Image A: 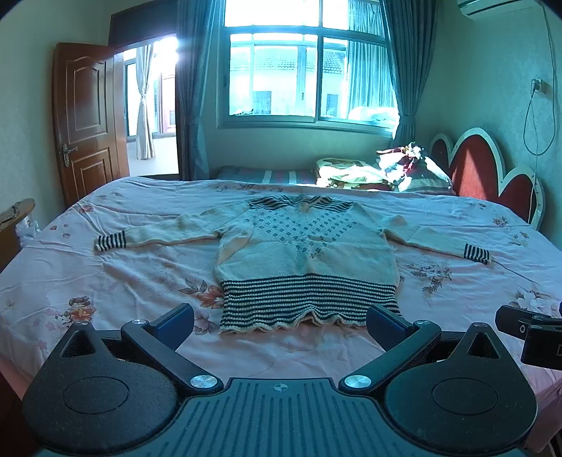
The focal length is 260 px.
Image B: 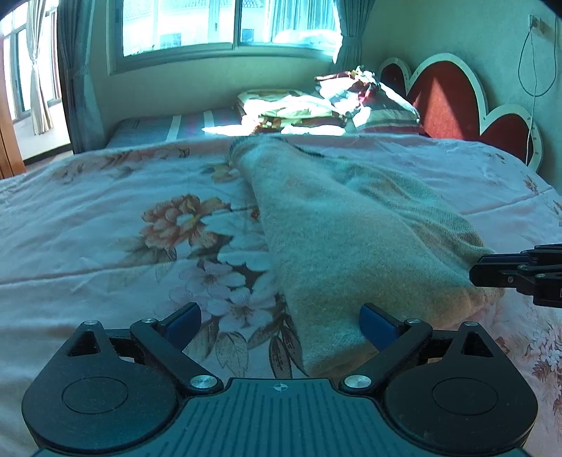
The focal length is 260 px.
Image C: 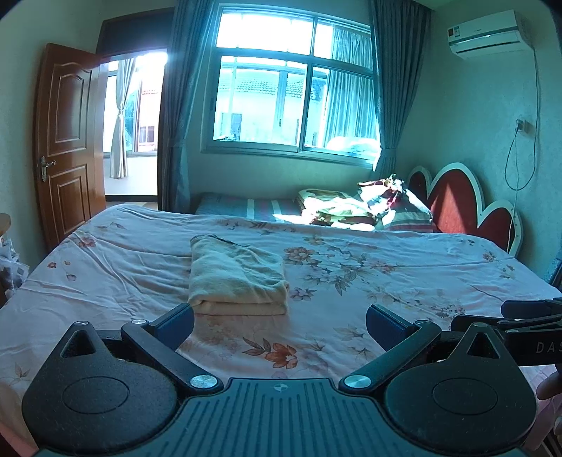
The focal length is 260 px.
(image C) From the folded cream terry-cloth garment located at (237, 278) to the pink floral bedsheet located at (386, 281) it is 42 centimetres.
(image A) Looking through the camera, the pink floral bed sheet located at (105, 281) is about 45 centimetres away.
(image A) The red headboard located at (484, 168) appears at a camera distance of 143 centimetres.
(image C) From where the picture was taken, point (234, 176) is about 231 centimetres away.
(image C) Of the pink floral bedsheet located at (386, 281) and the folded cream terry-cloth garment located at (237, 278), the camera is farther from the pink floral bedsheet.
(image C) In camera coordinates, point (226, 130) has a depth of 229 centimetres.
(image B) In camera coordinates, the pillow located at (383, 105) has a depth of 123 centimetres.
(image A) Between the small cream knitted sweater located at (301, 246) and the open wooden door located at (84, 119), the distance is 244 centimetres.
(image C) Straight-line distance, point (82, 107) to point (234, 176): 167 centimetres.
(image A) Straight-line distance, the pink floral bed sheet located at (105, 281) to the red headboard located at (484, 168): 218 centimetres.
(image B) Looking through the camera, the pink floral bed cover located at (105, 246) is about 23 centimetres away.
